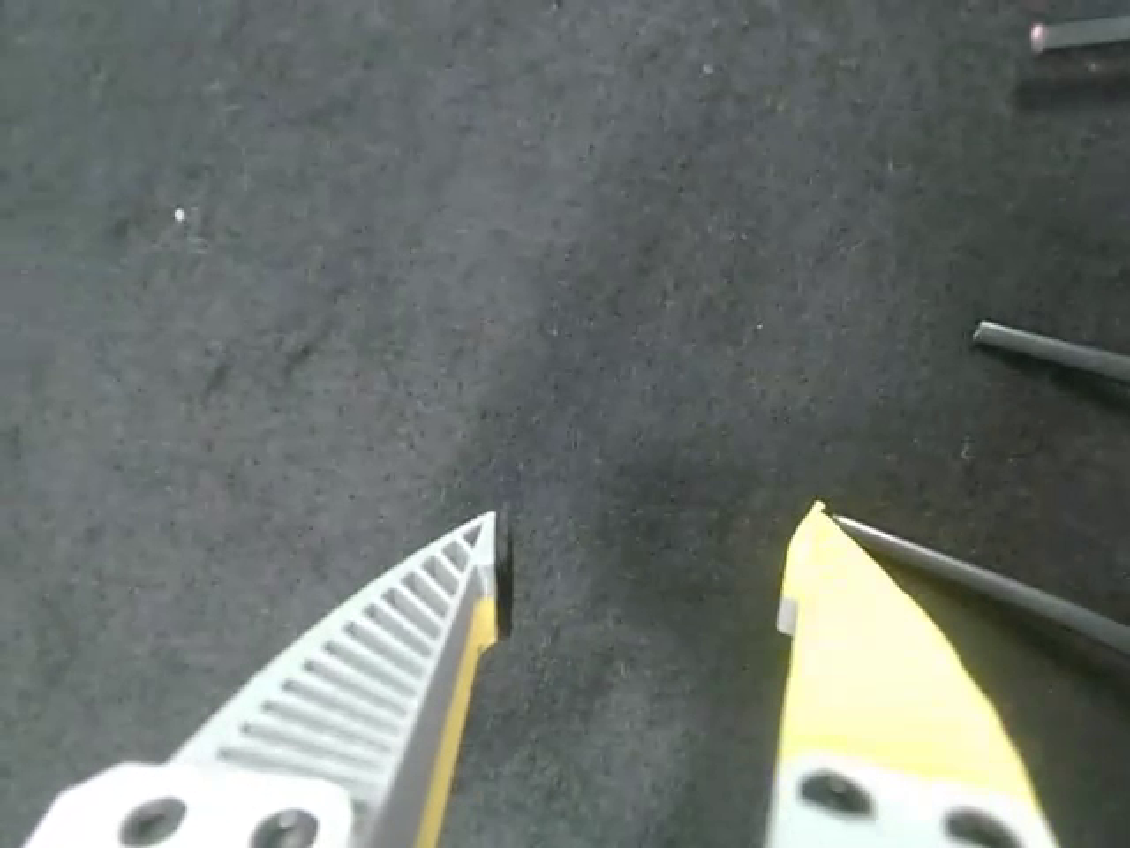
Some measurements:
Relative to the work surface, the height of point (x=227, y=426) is 0 cm.
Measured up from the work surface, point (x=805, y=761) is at 8 cm.
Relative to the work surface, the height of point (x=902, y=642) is 6 cm.
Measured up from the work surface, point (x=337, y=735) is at 8 cm.
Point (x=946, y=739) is 8 cm above the work surface.
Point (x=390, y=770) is 8 cm above the work surface.
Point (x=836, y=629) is 6 cm above the work surface.
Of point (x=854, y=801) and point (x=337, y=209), point (x=854, y=801) is higher.
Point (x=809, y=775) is 8 cm above the work surface.
